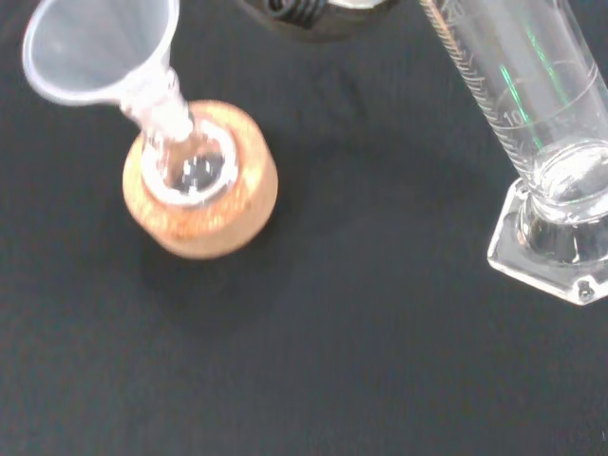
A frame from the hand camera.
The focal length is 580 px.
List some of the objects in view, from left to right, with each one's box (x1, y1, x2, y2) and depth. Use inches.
- clear plastic funnel: [23, 0, 238, 207]; 9.0 in
- cork ring stand: [123, 101, 277, 258]; 11.5 in

